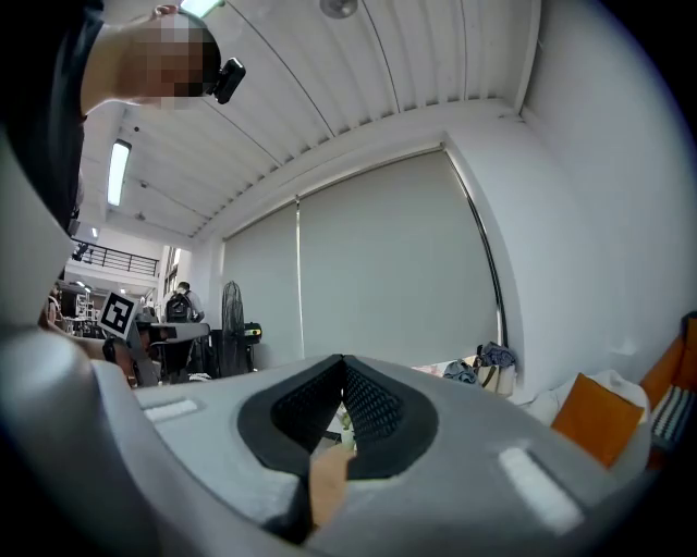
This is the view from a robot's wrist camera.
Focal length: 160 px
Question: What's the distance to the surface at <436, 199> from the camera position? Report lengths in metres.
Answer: Roughly 1.280 m.

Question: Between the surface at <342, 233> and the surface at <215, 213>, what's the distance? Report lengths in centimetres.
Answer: Roughly 233.3 cm.

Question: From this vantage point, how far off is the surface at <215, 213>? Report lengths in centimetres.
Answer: Roughly 223.6 cm.

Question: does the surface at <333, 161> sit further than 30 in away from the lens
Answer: Yes.

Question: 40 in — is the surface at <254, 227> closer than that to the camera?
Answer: No.

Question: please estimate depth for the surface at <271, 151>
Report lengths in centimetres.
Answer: Roughly 147.9 cm.

